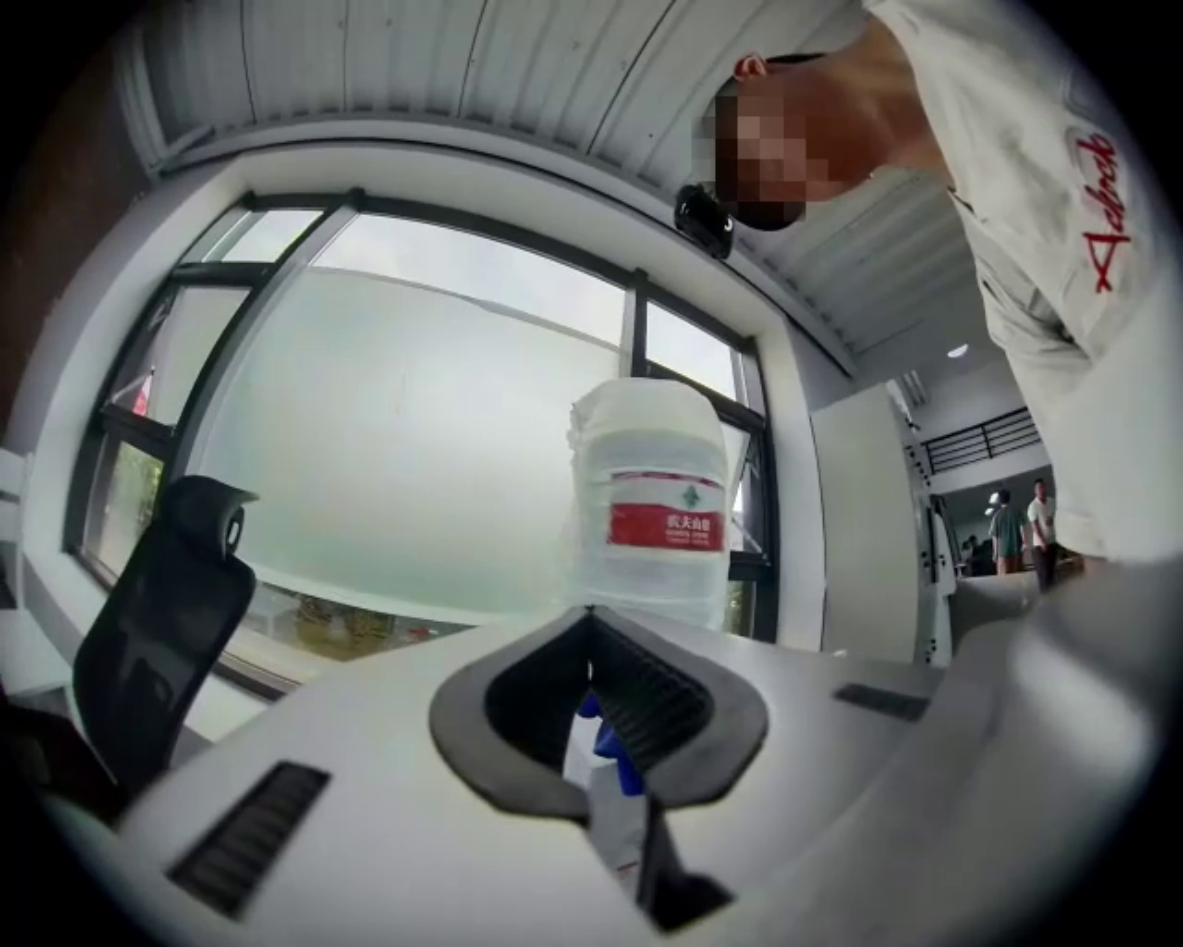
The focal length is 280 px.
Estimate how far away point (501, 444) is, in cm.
96.5
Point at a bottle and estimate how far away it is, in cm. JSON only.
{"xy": [649, 500], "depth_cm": 35.3}
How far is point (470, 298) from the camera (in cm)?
103.7
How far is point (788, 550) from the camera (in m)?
1.213
